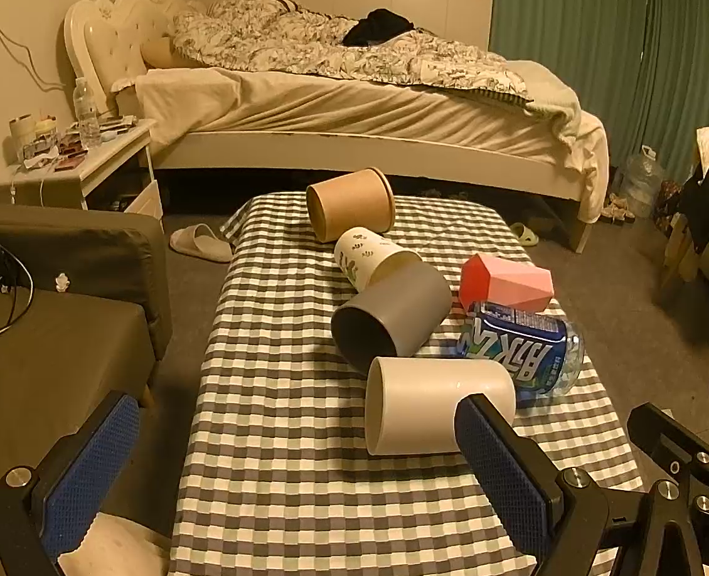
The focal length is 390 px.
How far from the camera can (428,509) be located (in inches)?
9.54

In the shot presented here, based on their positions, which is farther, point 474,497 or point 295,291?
point 295,291

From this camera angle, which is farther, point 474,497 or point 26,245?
point 26,245

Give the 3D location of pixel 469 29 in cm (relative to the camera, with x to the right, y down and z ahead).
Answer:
(89.8, -182.8, 224.2)

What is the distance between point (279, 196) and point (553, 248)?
145.4 centimetres

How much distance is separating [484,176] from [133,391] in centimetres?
131.9

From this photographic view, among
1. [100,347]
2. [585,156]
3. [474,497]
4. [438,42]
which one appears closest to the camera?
[474,497]

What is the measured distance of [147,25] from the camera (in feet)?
4.189

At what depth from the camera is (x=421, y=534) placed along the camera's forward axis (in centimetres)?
22.6

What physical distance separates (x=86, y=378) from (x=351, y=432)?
474 millimetres

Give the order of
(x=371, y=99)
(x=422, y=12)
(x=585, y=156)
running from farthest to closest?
(x=422, y=12)
(x=585, y=156)
(x=371, y=99)

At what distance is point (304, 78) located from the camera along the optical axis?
46.51 inches

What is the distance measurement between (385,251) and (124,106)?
1328 mm

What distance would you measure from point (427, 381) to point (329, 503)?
0.356 ft

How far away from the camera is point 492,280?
0.366 m

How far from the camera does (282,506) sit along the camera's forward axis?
23.2cm

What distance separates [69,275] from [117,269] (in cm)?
12.8

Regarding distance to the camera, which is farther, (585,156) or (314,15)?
(314,15)

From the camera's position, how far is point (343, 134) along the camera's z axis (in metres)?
1.253

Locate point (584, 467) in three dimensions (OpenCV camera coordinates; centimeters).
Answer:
(20.9, 15.4, 27.0)

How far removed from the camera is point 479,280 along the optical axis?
38.4 centimetres

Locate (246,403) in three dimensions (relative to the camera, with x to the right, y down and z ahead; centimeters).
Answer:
(-8.5, 9.4, 29.3)

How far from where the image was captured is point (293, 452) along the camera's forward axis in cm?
26.7
